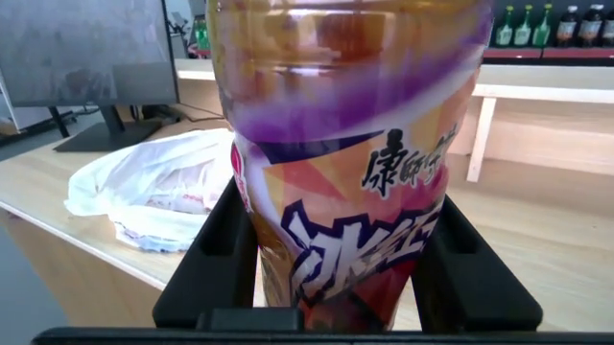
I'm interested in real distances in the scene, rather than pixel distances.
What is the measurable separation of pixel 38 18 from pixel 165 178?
0.563 meters

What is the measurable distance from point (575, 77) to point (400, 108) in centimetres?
59.0

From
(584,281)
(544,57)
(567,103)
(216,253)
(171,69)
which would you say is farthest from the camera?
(544,57)

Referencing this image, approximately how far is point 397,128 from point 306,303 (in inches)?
2.28

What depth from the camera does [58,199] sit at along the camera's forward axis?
2.149 ft

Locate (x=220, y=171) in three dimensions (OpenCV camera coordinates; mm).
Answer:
(-155, -5, 580)

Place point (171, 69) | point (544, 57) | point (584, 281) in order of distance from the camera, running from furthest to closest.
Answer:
point (544, 57) → point (171, 69) → point (584, 281)

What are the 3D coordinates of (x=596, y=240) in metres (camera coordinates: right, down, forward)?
(0.400, 0.090, 0.435)

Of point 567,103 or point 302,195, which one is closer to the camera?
point 302,195

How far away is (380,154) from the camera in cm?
6.6

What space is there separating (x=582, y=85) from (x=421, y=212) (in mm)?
532

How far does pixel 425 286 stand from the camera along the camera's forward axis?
89 millimetres

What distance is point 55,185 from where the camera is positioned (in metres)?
0.710

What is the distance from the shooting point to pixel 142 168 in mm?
634

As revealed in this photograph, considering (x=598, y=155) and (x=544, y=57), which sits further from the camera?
(x=544, y=57)

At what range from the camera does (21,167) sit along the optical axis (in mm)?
810

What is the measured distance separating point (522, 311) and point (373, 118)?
50 mm

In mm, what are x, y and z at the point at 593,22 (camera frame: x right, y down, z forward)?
(1347, -711, 1479)

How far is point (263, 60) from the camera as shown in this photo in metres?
0.061

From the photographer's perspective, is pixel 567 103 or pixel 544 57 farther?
pixel 544 57

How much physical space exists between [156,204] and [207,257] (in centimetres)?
57.5

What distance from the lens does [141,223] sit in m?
0.489

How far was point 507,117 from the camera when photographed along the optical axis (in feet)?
1.901
